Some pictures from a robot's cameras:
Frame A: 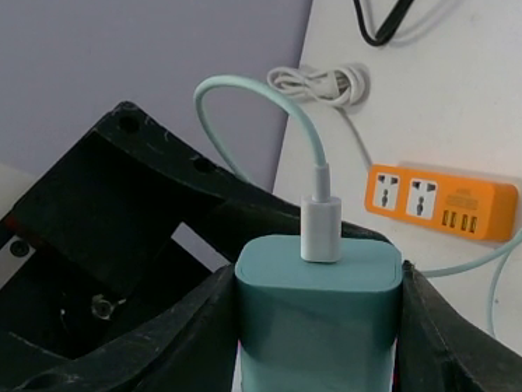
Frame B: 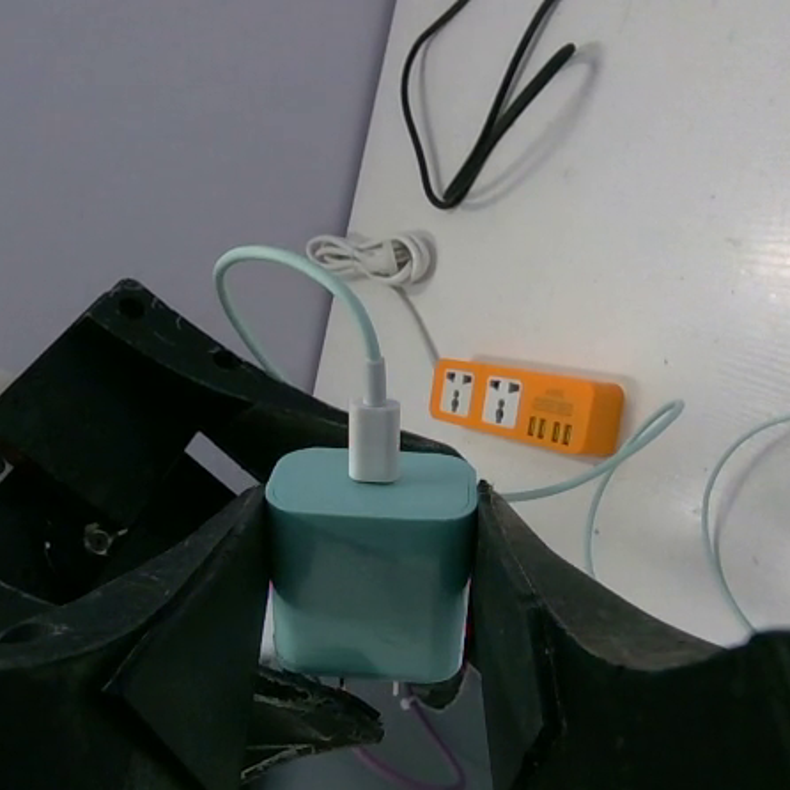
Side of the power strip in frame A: right.
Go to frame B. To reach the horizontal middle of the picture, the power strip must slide left.
